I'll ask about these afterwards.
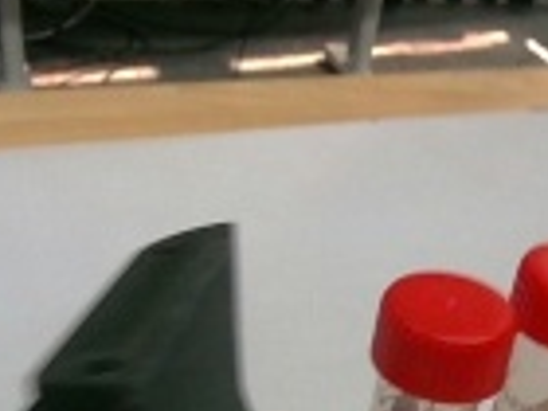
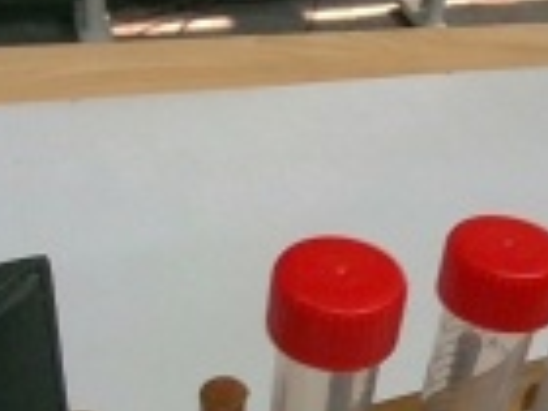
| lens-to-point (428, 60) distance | 53 cm |
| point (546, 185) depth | 39 cm |
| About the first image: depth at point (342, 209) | 39 cm |
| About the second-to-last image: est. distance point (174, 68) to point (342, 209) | 160 cm |
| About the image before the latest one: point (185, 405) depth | 8 cm |
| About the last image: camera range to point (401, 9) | 206 cm |
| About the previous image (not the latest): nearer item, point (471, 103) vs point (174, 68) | point (471, 103) |
